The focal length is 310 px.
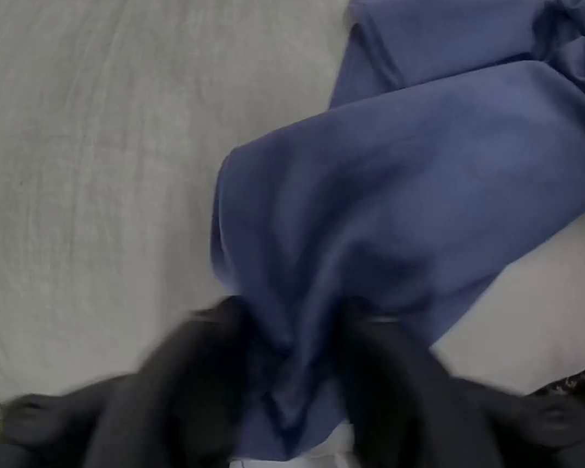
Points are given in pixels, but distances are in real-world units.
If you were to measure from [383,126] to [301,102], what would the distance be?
0.143 ft

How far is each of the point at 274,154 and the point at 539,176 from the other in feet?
0.539

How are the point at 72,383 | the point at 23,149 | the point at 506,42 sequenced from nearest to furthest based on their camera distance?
the point at 72,383 → the point at 23,149 → the point at 506,42

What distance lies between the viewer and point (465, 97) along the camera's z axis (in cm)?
14.7

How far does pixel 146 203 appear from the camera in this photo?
12.7 centimetres

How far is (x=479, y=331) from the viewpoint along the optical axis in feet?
0.395

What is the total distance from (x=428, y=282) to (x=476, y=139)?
0.280ft

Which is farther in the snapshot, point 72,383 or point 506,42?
point 506,42

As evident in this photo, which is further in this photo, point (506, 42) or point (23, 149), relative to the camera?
point (506, 42)

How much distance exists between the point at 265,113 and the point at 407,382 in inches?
4.84

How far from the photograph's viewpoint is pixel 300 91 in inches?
5.41

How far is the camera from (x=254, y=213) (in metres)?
0.147

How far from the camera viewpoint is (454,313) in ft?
0.497

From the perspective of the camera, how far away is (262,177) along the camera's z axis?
148 mm

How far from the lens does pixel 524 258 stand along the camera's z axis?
0.149m

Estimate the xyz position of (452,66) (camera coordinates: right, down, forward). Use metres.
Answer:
(0.105, -0.103, 0.161)

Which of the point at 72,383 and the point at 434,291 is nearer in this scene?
the point at 72,383

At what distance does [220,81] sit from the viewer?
13.9 cm

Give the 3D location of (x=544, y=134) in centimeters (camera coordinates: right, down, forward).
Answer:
(16.6, -5.5, 15.1)

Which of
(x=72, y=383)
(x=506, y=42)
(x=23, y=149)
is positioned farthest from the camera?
(x=506, y=42)

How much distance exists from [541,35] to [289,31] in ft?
0.672

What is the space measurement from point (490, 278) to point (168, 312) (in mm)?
164

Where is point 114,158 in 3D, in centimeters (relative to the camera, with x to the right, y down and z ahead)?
(-8.7, -3.3, 13.2)
